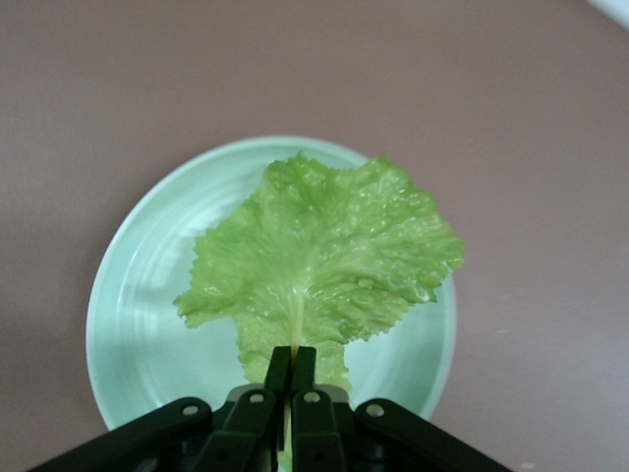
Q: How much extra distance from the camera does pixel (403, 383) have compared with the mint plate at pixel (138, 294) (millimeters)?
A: Approx. 45 millimetres.
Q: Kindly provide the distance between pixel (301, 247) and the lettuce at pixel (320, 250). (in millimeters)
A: Approx. 8 millimetres.
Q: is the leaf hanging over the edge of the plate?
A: yes, on the right side
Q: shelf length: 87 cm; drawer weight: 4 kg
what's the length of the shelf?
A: 87 cm
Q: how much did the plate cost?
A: i can't tell the plate's price from a photo.
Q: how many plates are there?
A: there is one plate.
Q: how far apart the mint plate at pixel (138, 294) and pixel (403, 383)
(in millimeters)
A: Approx. 159 millimetres.
